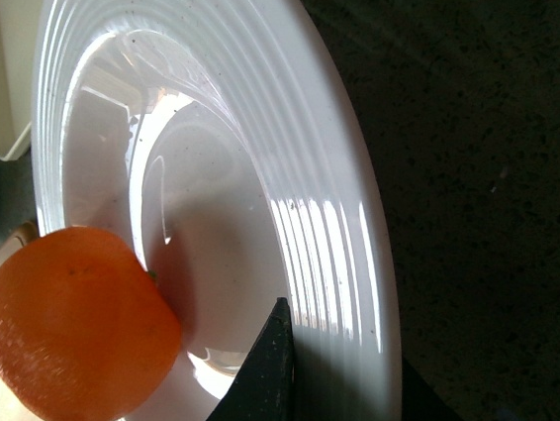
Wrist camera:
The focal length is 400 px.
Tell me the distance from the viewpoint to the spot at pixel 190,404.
~0.16 meters.
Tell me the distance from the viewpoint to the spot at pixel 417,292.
~0.11 meters.
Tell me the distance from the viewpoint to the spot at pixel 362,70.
~0.12 meters.
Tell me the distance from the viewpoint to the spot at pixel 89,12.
~0.12 meters.
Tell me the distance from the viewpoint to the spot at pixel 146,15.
~0.10 meters.
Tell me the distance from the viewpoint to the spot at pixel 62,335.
~0.13 meters.
